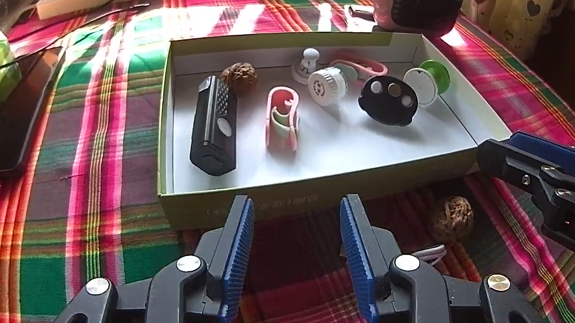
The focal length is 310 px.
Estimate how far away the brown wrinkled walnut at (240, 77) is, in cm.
22.5
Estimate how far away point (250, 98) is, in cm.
24.2
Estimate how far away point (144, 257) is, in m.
0.144
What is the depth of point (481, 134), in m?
0.230
